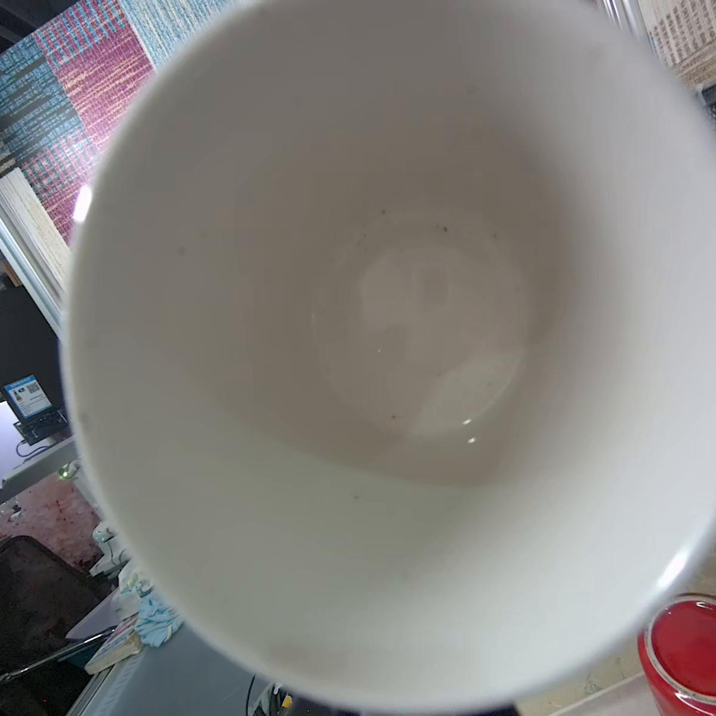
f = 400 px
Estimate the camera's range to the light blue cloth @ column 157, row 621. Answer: Approximately 77.6cm.
